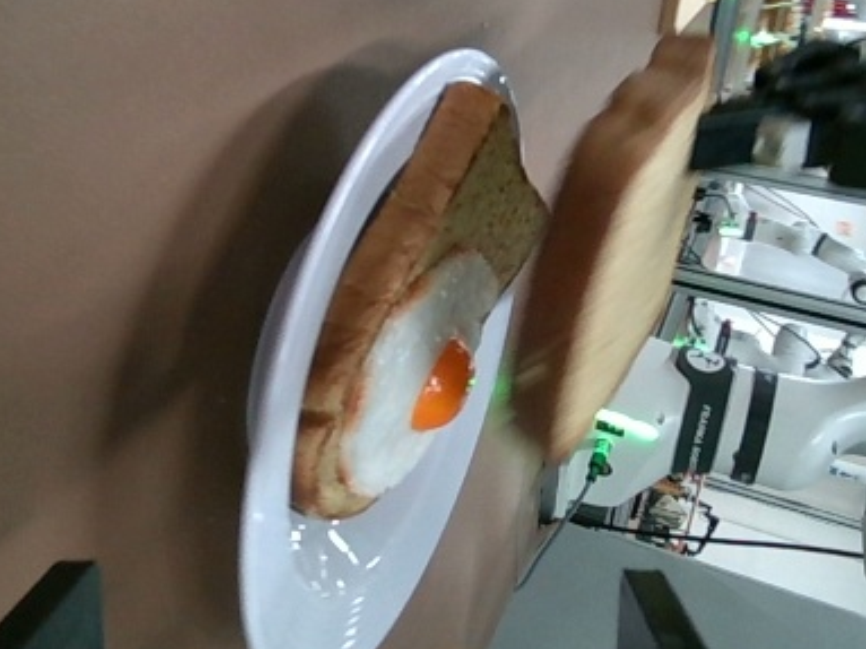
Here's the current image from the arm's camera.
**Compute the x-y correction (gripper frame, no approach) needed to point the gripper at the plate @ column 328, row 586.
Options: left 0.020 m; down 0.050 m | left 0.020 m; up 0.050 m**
left 0.020 m; down 0.050 m

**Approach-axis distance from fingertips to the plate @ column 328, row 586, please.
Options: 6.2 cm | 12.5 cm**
12.5 cm

